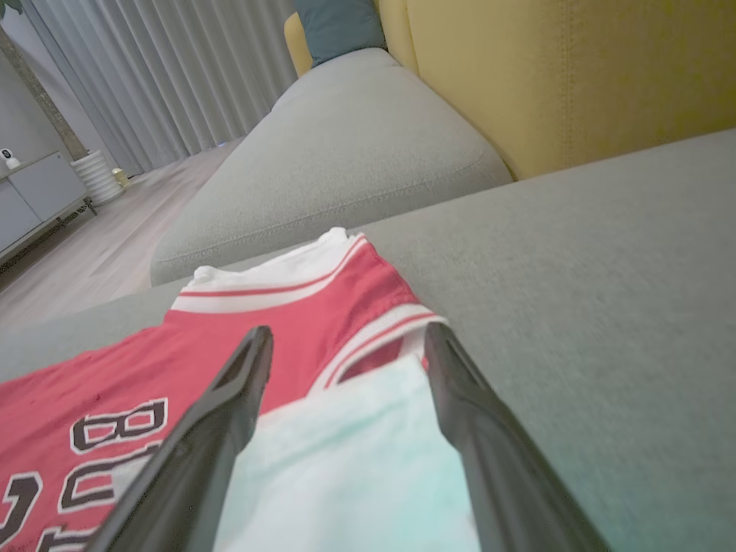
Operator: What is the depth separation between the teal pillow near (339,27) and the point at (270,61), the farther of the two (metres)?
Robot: 0.94m.
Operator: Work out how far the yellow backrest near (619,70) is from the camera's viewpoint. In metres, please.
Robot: 0.38m.
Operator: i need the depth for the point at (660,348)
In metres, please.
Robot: 0.15m.
